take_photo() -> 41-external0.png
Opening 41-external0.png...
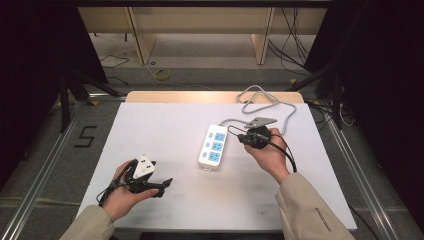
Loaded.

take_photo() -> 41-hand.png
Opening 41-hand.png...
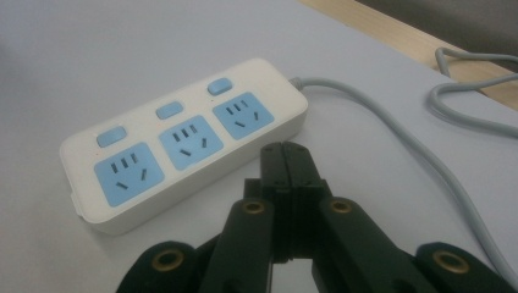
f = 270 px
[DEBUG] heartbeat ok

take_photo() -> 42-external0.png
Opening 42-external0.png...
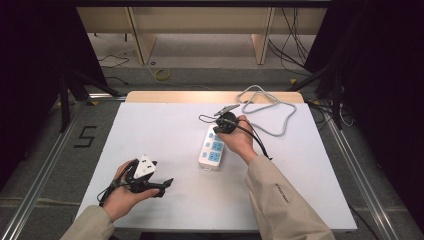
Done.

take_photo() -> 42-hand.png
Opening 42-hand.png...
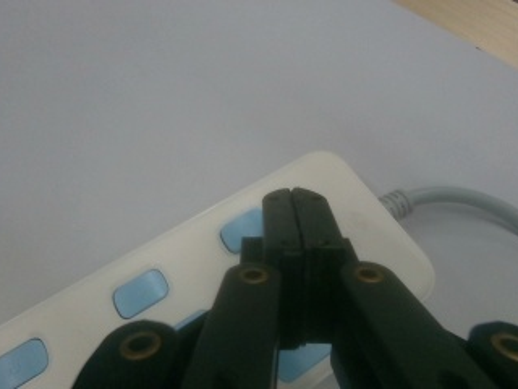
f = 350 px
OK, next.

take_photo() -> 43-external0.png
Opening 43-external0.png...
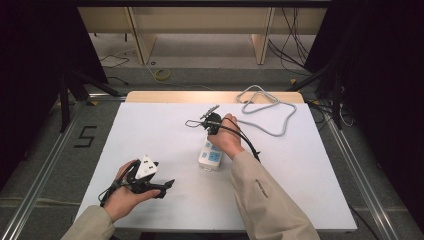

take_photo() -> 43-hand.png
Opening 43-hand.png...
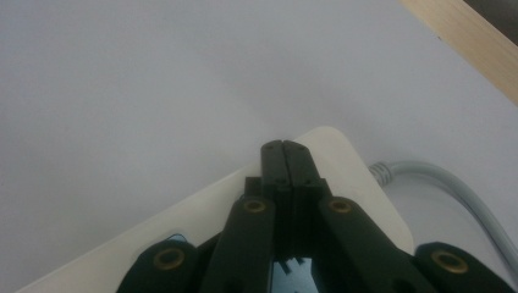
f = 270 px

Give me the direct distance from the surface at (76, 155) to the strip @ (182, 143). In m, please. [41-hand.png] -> approx 0.07 meters
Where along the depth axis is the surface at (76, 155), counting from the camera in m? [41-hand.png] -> Around 0.17 meters.
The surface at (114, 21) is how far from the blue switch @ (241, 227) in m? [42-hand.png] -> Roughly 0.17 meters.
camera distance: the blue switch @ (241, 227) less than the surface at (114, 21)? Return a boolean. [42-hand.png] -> true
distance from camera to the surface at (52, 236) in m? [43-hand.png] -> Its depth is about 0.12 meters.
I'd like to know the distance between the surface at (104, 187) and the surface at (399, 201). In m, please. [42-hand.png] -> Somewhere around 0.14 meters.
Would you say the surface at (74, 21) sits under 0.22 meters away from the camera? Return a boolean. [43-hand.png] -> true
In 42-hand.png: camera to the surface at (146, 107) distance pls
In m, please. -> 0.19 meters or so.
